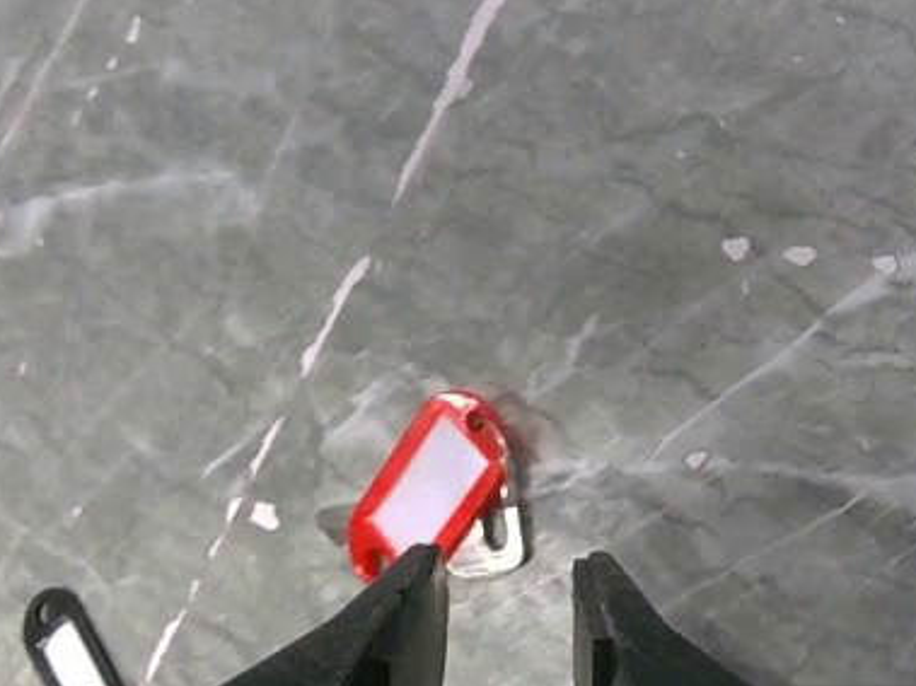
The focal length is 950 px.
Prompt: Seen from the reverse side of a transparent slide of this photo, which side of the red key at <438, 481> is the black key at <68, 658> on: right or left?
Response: right

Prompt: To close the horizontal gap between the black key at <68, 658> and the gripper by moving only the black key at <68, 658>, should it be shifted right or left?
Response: right

